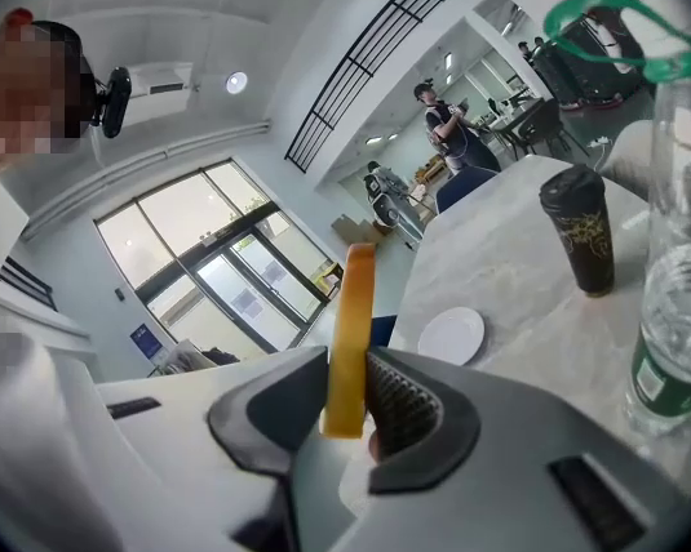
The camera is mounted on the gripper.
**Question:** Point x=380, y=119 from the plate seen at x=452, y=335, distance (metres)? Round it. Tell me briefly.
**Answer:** Close to 5.3 m.

